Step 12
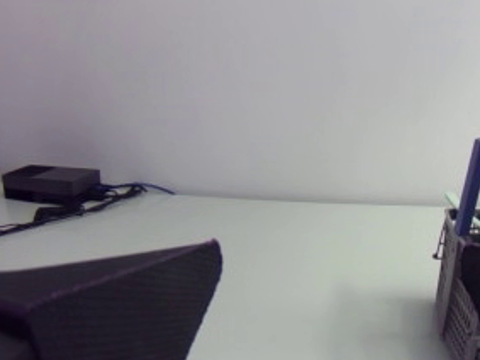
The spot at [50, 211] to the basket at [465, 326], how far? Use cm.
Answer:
73.2
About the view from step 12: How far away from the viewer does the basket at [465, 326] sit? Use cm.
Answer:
27.3
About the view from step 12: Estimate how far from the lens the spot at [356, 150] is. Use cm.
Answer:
75.8
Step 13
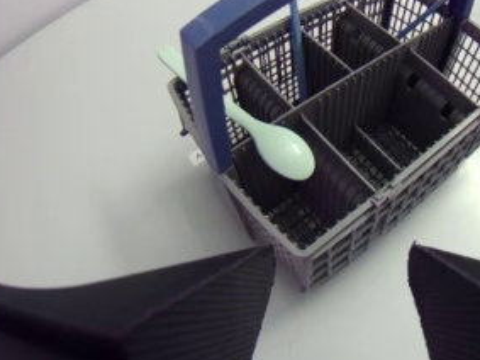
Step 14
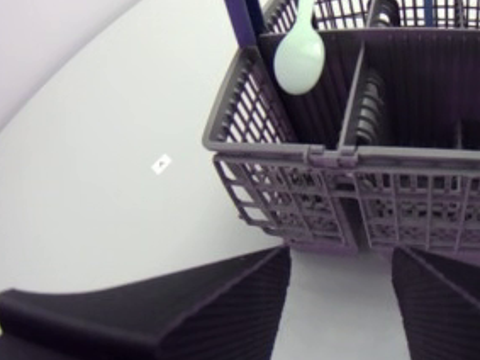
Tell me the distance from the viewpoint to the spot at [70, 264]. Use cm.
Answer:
33.2
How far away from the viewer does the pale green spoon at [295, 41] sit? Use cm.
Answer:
16.8
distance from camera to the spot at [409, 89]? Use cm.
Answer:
18.4
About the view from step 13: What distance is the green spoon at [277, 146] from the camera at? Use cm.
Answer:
21.2
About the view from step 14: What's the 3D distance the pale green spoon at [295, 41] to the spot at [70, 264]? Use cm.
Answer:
28.6
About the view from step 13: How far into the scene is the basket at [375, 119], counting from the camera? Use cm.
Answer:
29.8
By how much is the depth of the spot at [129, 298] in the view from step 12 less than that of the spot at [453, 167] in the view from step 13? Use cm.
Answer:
18.9
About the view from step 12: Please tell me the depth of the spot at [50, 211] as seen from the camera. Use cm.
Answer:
71.7
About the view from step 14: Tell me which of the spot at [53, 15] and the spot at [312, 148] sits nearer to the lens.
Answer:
spot at [312, 148]
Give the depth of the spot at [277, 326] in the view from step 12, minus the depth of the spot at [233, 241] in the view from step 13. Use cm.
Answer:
6.7
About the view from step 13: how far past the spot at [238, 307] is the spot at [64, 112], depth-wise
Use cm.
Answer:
34.2
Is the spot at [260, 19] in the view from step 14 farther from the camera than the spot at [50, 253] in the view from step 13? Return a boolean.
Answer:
false
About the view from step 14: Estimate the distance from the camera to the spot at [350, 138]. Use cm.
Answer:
15.8
